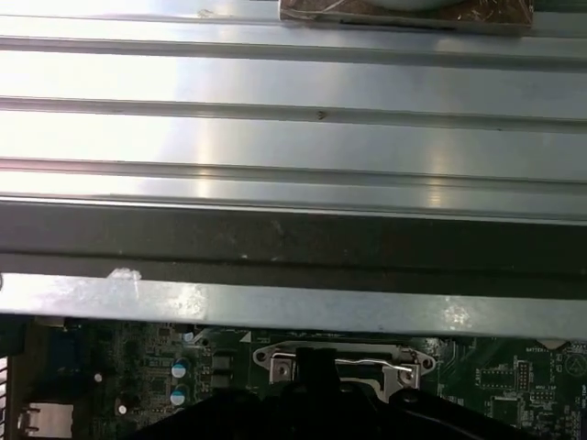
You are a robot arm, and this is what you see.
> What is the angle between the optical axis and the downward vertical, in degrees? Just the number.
0
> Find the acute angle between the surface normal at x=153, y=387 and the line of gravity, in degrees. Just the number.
2
